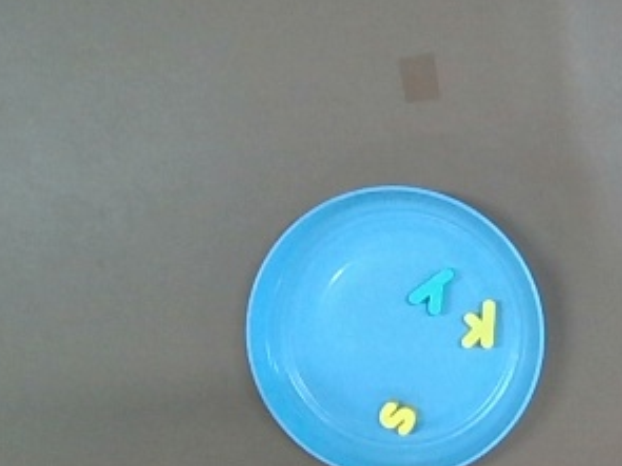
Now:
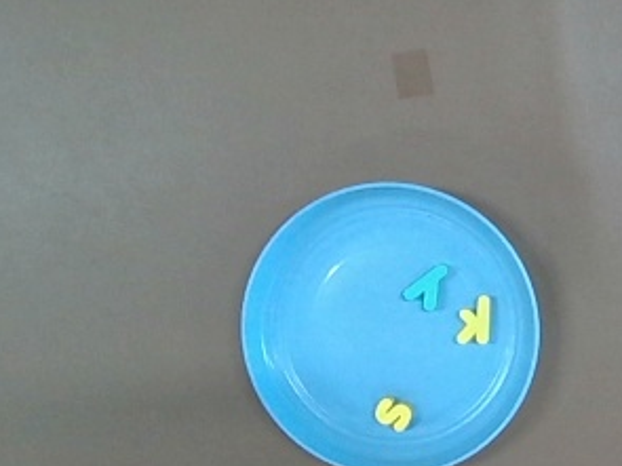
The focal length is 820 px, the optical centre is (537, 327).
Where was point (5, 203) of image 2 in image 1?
[10, 204]
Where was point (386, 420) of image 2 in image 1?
[390, 424]
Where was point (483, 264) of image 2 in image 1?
[489, 268]
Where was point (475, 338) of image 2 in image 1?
[480, 342]
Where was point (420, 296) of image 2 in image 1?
[425, 300]
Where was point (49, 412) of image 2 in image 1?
[53, 413]
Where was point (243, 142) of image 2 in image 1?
[249, 145]
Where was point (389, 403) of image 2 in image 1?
[393, 407]
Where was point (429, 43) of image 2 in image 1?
[435, 47]
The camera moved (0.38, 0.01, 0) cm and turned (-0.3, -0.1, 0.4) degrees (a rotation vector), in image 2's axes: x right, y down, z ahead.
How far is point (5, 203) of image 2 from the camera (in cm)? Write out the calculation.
Same point in image 1: (10, 204)
Lens distortion: too large to triangulate
Depth ≈ 55.2 cm
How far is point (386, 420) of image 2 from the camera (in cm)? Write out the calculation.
Same point in image 1: (390, 424)
Lens distortion: small
Without the rotation = (390, 424) rotated by (0.3, 0.1, -0.4) degrees = (392, 421)
Parallax in x = 392 − 386 = 6 px, too small to triangulate
Depth ≈ 56.5 cm
